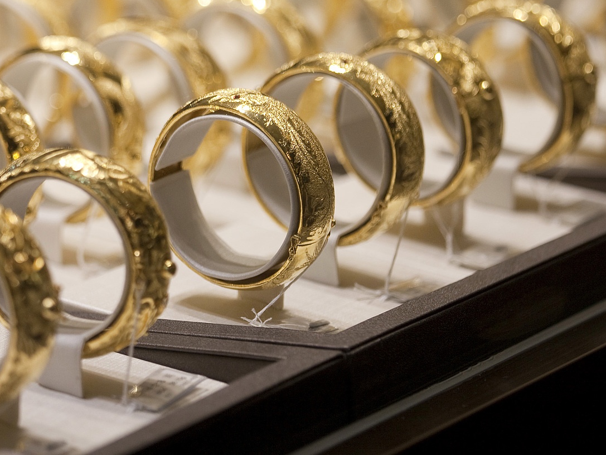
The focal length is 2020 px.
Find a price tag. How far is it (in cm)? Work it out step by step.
Position in the image: (164, 390)
Edge pixels: (129, 403), (205, 376)
Size in the image = √((205 − 129)² + (403 − 376)²) = 81 px
True size ≈ 2.5 cm
Depth = focal length × true size / size in the image = 2020 × 2.5 / 81 = 62.3 cm
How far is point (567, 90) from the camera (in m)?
0.75
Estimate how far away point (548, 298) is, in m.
0.70
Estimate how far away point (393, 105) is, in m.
0.68
